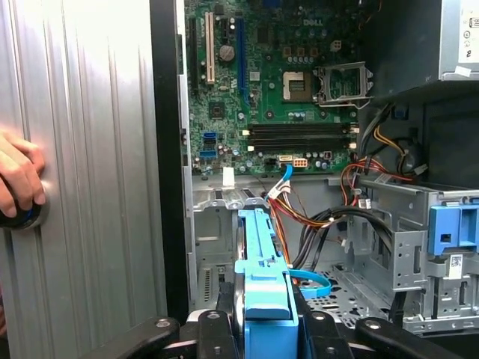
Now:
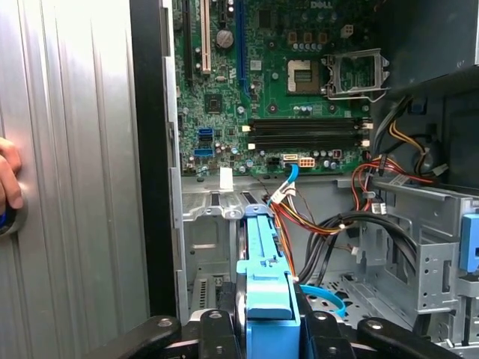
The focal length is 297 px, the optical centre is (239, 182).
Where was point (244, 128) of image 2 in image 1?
[244, 132]
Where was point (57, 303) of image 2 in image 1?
[75, 290]
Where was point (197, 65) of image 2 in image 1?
[203, 76]
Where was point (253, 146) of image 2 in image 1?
[252, 148]
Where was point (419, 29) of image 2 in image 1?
[396, 46]
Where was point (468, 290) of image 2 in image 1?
[436, 271]
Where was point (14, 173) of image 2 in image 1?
[38, 172]
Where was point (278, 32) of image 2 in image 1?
[275, 47]
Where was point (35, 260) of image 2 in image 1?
[56, 251]
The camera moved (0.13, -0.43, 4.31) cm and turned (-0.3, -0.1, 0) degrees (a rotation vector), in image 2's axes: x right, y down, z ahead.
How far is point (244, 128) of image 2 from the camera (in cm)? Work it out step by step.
Match in image 1: (244, 132)
Lens distortion: small
Without the rotation = (244, 132) rotated by (0.3, 0.1, 0) degrees = (245, 130)
Disparity in y = 130 − 128 = 2 px, too small to triangulate
Depth ≈ 34.5 cm
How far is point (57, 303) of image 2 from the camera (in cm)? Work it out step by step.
Match in image 1: (75, 290)
Lens distortion: small
Without the rotation = (75, 290) rotated by (0.3, 0.1, 0) degrees = (76, 288)
Disparity in x = 76 − 57 = 19 px
Pixels from centre = 76 − 239 = -163 px
Depth = (focal length × move right − pixels from centre × move ahead) ÷ disparity = (297 × 0.13 − (-163) × 4.31) ÷ 19 = (38.61 − (-702.53)) ÷ 19 = 741.14 ÷ 19 = 39.0 cm
